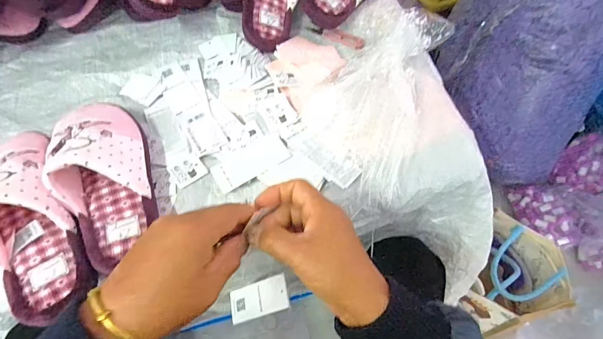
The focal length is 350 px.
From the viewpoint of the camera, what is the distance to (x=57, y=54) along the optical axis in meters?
0.552

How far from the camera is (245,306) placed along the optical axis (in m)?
0.479

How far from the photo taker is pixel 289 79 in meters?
0.502

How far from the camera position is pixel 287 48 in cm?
53.0

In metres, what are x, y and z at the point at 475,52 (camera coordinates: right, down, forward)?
(0.430, -0.290, 0.855)

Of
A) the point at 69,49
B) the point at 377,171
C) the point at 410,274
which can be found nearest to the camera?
the point at 377,171

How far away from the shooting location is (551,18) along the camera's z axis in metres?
0.716

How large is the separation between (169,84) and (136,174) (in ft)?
0.582

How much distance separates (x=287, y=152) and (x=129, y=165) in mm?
186

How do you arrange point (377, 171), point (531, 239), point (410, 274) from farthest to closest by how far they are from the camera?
point (531, 239) > point (410, 274) > point (377, 171)

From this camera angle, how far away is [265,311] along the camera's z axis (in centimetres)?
46.4

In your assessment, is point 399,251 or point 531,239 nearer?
point 399,251

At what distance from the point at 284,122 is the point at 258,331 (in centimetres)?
58.8

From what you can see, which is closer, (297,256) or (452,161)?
(297,256)

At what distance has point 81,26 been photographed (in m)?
0.569

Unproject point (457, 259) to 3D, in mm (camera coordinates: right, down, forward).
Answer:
(248, 143, 549)

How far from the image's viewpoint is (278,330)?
832 millimetres

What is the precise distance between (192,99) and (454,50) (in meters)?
0.723

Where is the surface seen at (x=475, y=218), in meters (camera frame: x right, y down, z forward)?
(0.248, 0.070, 0.493)

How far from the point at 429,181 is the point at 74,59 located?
22.21 inches

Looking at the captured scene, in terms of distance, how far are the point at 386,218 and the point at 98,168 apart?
35.2 centimetres

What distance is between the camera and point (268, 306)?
463mm

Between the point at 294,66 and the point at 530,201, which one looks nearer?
the point at 294,66
